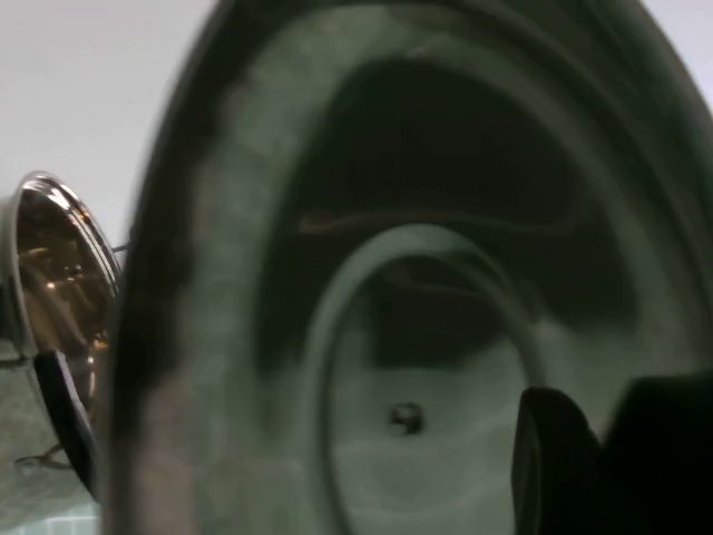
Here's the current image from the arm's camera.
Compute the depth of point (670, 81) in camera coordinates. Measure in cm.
It's about 42.1 cm away.
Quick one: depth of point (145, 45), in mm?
Depth: 560 mm.
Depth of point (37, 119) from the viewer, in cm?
Roughly 61.0 cm from the viewpoint.
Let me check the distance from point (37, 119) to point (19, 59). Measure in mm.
Close to 63 mm.
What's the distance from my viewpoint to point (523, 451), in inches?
The camera is 4.2 in from point (523, 451).
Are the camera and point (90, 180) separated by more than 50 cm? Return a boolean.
true
